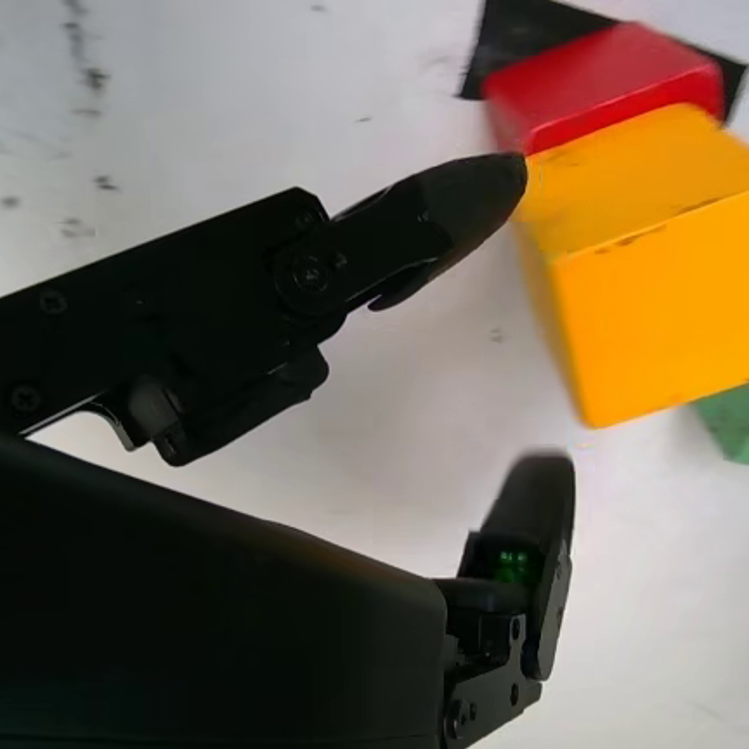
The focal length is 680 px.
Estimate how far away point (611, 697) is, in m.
0.481
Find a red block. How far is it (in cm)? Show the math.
Location: (628, 70)
Edges: (487, 104), (714, 63)
Apparent size = sqrt((714 - 487)**2 + (104 - 63)**2) = 231 px
Physical size ~ 5.8 cm
Distance from the camera = focal length * physical size / apparent size = 680 * 5.8 / 231 = 17.1 cm
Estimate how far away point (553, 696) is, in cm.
47.0
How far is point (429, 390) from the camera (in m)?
0.275
